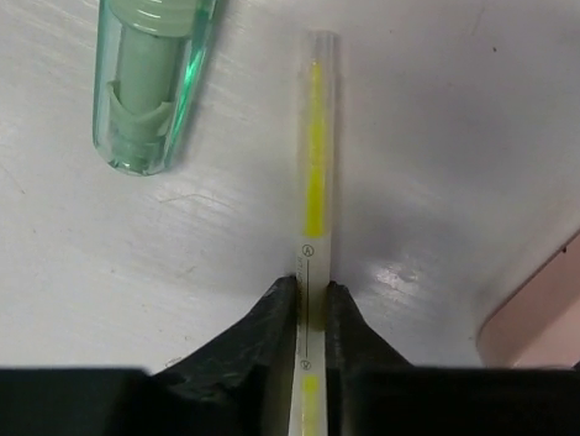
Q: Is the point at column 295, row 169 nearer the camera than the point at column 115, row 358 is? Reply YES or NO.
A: YES
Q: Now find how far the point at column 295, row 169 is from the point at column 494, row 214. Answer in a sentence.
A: It's about 5.9 cm.
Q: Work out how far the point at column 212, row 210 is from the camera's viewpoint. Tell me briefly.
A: Estimated at 14.2 cm.
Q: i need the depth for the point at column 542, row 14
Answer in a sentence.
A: I'd estimate 11.7 cm.
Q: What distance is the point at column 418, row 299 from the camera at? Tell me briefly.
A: About 14.9 cm from the camera.
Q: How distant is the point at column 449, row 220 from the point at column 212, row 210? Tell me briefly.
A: Roughly 6.9 cm.
